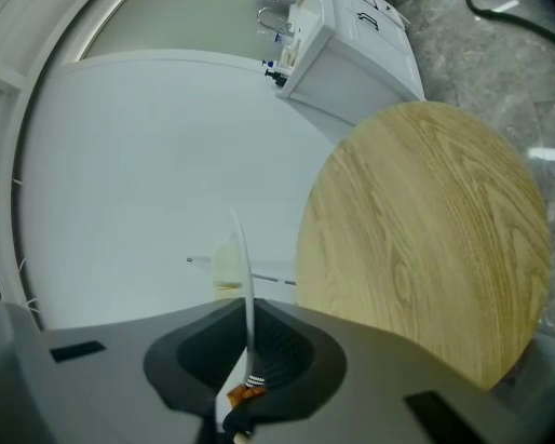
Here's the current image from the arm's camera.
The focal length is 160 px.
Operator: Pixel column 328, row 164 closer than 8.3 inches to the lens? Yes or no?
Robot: No
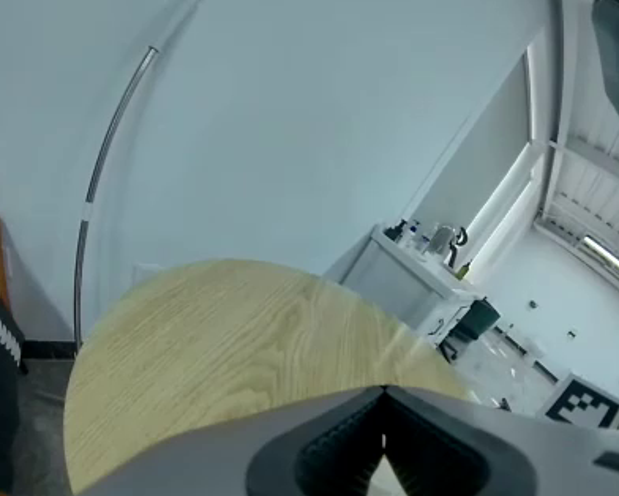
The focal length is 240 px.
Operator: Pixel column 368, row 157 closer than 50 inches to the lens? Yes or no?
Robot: Yes
